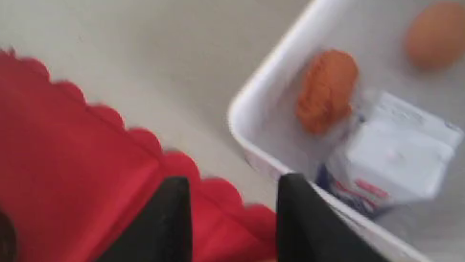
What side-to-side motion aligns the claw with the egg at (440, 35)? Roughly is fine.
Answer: 15 cm to the right
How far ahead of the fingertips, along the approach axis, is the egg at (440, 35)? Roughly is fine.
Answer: 23 cm
